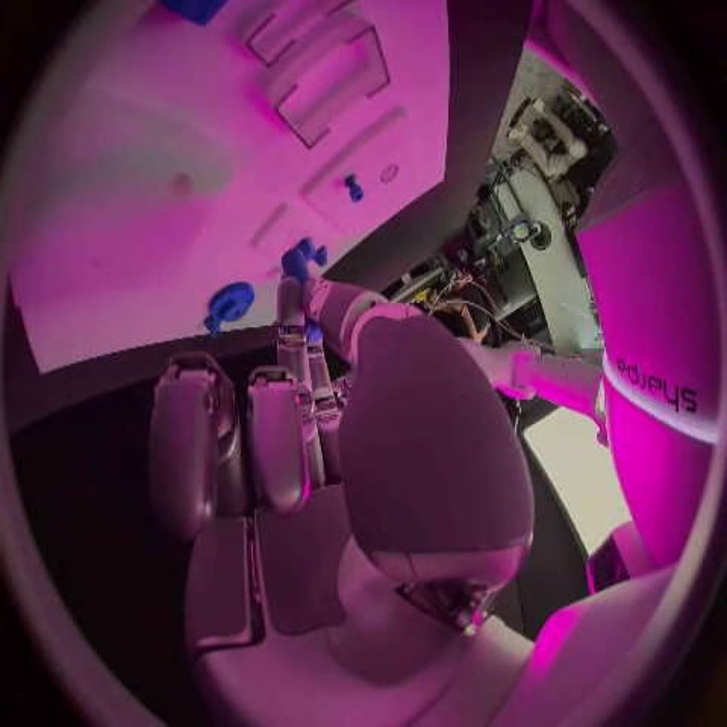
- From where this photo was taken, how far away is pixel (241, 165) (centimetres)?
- ~10.3 cm
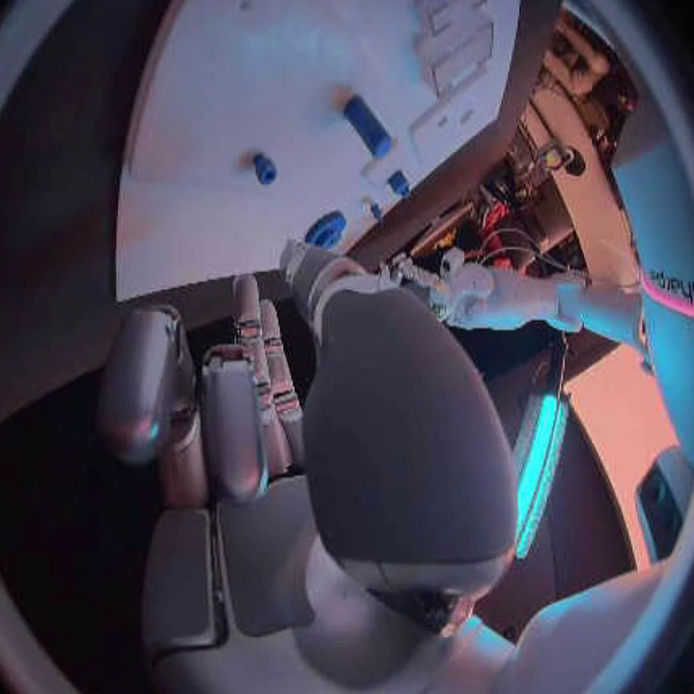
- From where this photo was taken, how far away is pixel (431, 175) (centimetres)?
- ~33.2 cm
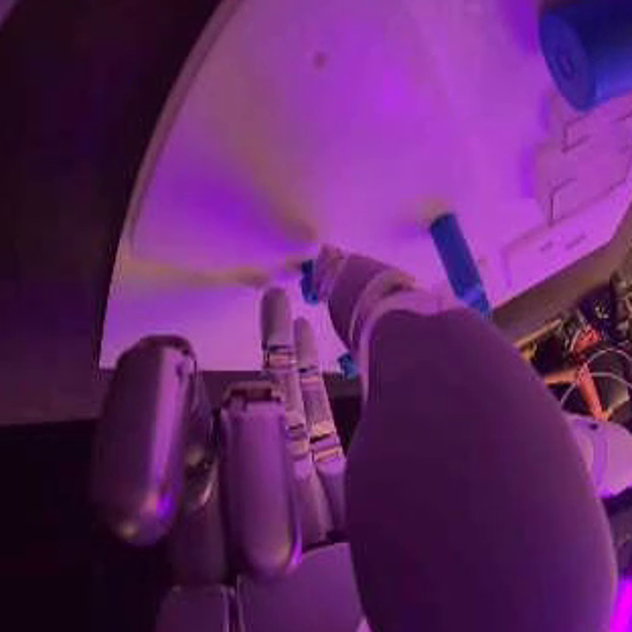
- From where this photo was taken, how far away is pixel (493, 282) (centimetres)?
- ~23.4 cm
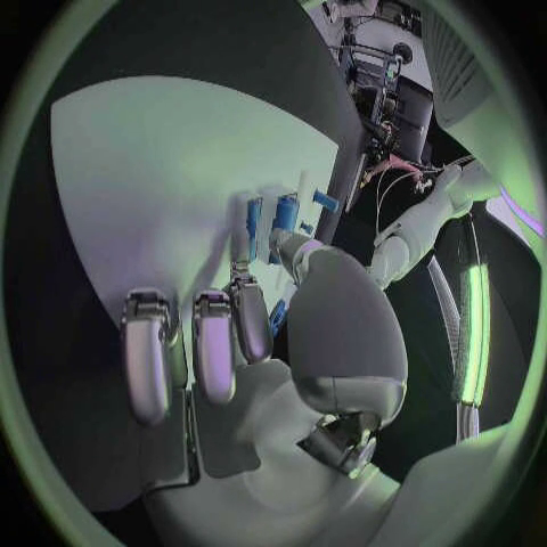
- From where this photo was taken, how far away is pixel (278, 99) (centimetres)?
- ~10.7 cm
